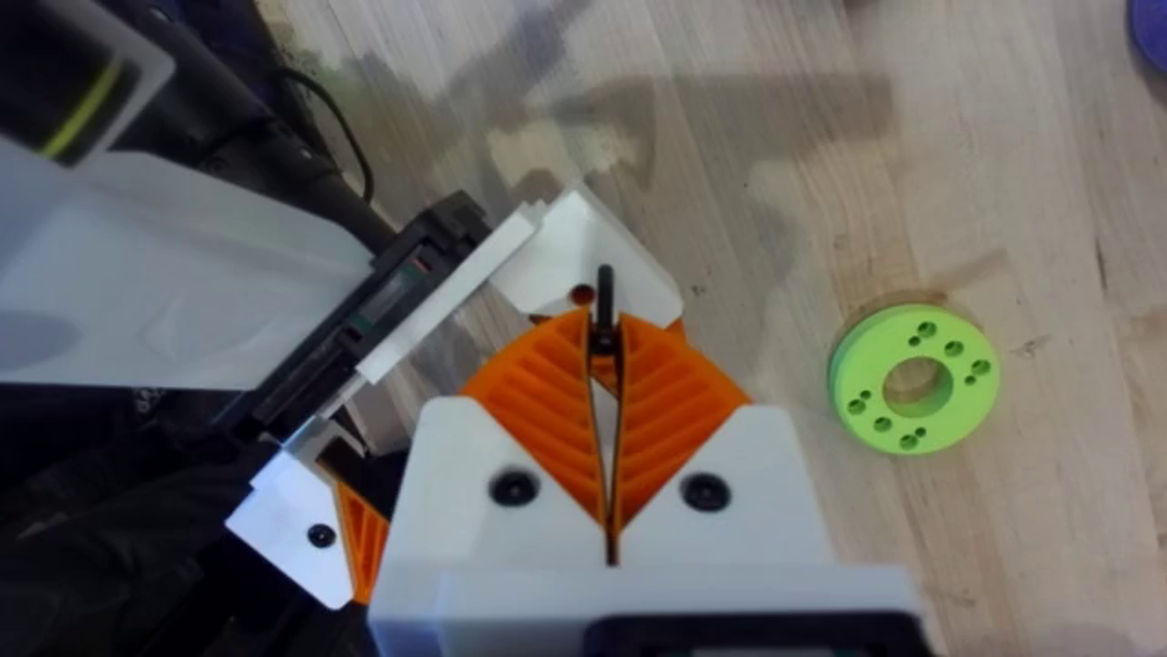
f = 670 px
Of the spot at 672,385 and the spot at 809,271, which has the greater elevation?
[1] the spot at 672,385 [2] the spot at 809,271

[1] the spot at 672,385

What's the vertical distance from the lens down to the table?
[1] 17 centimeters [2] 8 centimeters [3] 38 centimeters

[3] 38 centimeters

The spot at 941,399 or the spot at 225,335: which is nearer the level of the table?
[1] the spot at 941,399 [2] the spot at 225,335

[1] the spot at 941,399

